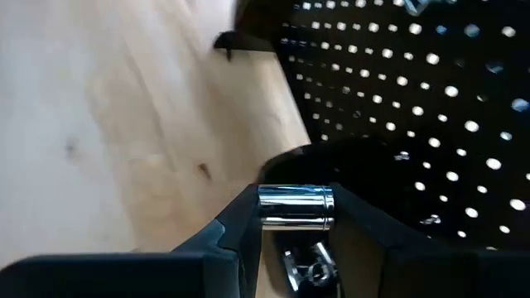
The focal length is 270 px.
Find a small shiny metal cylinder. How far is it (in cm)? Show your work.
Pixel: (296, 206)
Edges: (296, 185), (296, 230)
Size in pixels = 230 - 185 = 45 px
Physical size ≈ 1.6 cm
Depth = focal length * physical size / size in pixels = 270 * 1.6 / 45 = 9.6 cm
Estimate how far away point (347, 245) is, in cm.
7.9
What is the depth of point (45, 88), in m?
0.21
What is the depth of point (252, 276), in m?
0.08
